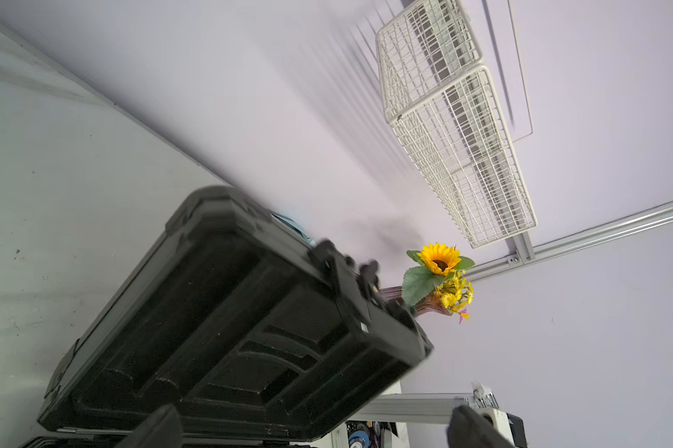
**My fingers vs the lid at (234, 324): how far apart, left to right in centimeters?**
5.8 centimeters to the left

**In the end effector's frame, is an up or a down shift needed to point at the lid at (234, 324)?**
down

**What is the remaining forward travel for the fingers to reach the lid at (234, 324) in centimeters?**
about 9.5 centimeters

